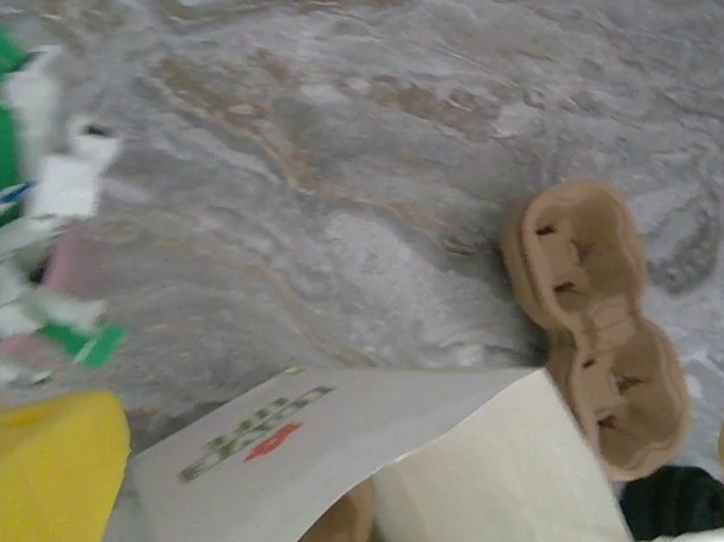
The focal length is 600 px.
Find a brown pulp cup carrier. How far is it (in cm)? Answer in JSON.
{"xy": [570, 244], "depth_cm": 48.4}
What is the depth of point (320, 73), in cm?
45.6
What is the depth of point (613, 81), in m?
0.589
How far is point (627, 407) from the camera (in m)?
0.475
